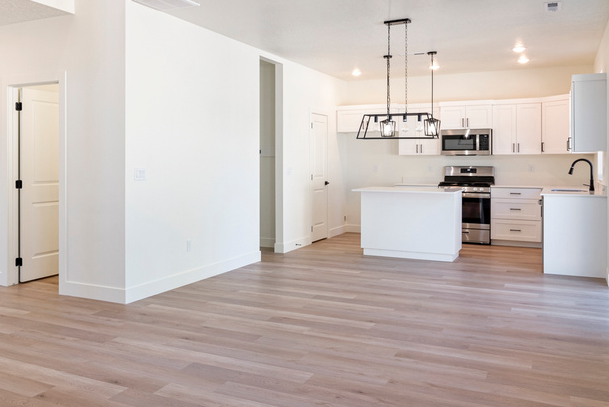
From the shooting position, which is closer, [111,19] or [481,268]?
[111,19]

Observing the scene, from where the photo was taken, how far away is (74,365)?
3541mm

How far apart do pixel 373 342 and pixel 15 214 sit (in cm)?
371

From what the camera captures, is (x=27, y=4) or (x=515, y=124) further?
(x=515, y=124)

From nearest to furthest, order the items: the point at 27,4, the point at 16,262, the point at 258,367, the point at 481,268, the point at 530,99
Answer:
the point at 258,367 < the point at 27,4 < the point at 16,262 < the point at 481,268 < the point at 530,99

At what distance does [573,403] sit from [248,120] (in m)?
4.75

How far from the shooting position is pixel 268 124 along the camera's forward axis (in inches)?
335

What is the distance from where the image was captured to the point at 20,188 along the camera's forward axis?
5.71m

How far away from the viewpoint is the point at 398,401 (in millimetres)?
3233

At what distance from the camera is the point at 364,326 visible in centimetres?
461

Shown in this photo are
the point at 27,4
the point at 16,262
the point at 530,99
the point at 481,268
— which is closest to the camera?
the point at 27,4

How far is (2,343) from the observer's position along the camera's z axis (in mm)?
3902

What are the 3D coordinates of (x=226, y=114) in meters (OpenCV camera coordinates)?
(-0.88, -1.00, 6.60)

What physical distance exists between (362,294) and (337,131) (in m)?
4.82

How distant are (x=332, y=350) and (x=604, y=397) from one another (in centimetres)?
150

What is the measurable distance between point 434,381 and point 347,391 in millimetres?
529

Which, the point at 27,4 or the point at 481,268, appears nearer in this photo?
the point at 27,4

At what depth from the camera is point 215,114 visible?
637 centimetres

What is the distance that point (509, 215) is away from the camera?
9.15m

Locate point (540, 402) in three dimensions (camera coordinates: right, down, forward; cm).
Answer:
(117, 100, 329)

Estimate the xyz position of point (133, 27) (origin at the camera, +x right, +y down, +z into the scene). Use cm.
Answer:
(-151, -155, 505)

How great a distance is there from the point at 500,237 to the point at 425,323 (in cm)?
487

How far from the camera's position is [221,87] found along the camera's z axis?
21.2 feet
